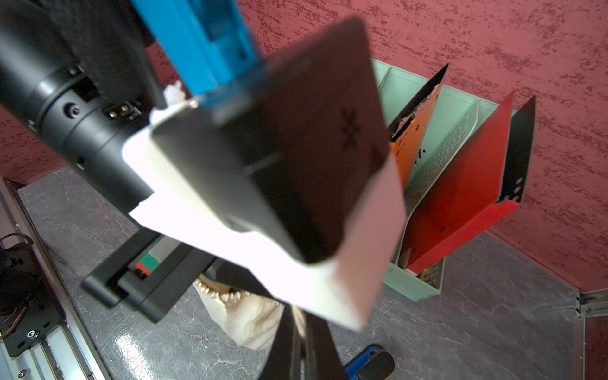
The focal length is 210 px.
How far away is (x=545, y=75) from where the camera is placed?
1.153 ft

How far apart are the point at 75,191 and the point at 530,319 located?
1.053 meters

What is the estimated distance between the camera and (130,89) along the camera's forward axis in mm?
89

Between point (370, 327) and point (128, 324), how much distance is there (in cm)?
44.7

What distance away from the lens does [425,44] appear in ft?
1.416

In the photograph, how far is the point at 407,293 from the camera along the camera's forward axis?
435 mm

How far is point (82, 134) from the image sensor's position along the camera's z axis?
87 mm

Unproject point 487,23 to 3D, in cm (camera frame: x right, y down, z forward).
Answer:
(31.8, -25.7, 36.0)

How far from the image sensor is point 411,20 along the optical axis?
1.390ft

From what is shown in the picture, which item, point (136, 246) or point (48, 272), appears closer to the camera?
point (136, 246)

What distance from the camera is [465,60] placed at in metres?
0.405

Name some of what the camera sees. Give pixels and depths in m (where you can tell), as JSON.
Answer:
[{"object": "blue stapler", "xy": [368, 358]}, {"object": "bag", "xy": [243, 315]}, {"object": "green file rack", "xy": [411, 289], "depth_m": 0.417}]

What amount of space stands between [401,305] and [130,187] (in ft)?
1.649

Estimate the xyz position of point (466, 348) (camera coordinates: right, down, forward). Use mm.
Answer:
(319, 291, 408)

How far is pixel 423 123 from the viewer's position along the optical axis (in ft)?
1.052

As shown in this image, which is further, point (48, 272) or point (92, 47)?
point (48, 272)

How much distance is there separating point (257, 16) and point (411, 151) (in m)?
0.643

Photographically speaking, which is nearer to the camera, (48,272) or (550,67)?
(550,67)
